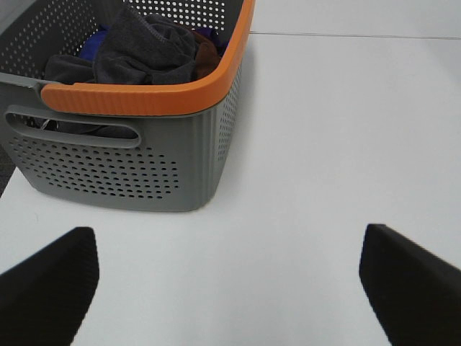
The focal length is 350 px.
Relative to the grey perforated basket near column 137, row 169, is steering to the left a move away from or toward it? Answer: toward
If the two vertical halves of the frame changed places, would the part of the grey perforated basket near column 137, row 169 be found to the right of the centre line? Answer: yes
